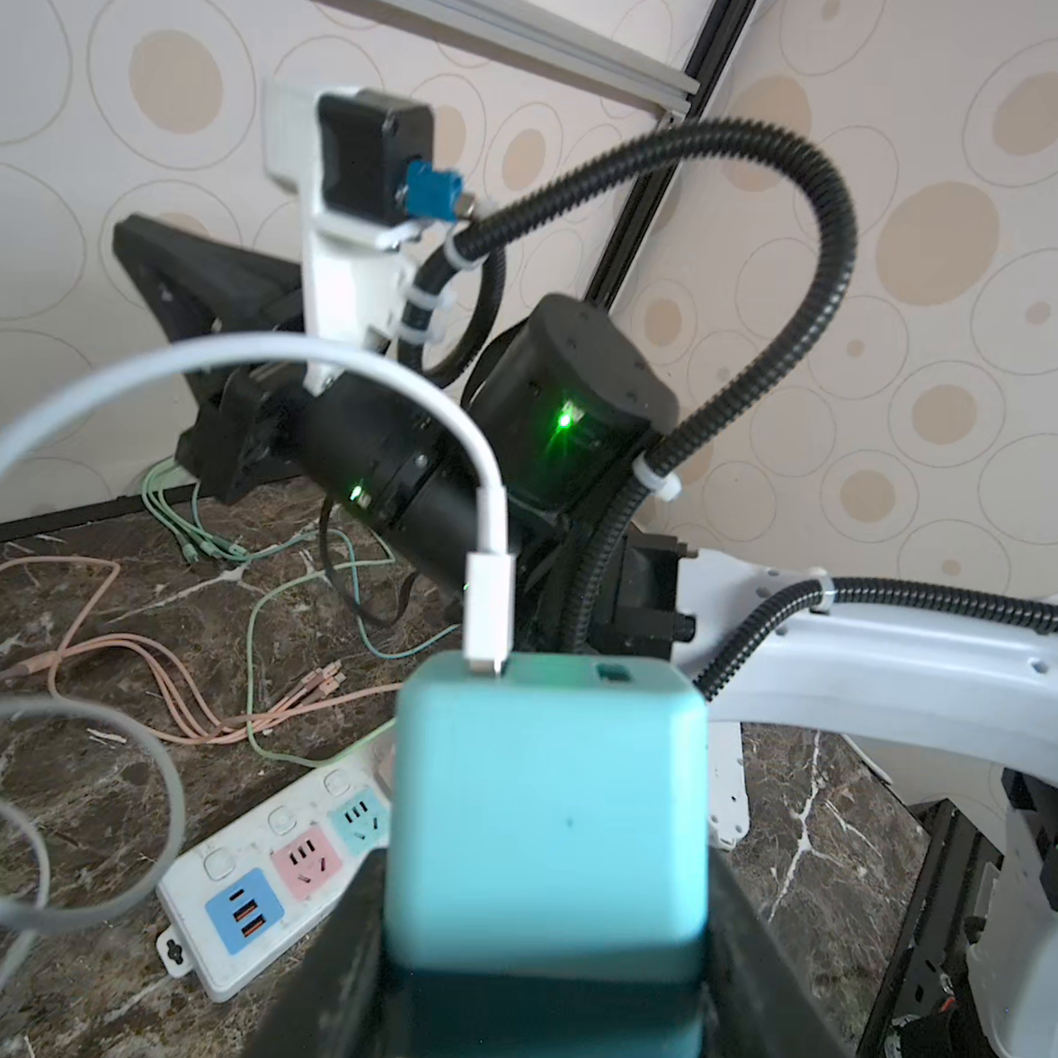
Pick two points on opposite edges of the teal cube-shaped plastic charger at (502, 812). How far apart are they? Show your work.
Actual size ≈ 3.9 cm
Endpoints: (393, 807), (705, 823)
Size in the image = √((705 − 393)² + (823 − 807)²) = 312 px
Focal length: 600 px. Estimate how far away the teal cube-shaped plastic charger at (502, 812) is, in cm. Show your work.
Distance from the camera = focal length × actual size ÷ size in the image = 600 × 3.9 ÷ 312 = 7.5 cm
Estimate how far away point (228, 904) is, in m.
0.365
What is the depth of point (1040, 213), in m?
0.542
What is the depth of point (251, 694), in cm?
47.2
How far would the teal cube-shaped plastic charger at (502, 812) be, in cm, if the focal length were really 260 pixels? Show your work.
Distance from the camera = focal length × actual size ÷ size in the image = 260 × 3.9 ÷ 312 = 3.2 cm
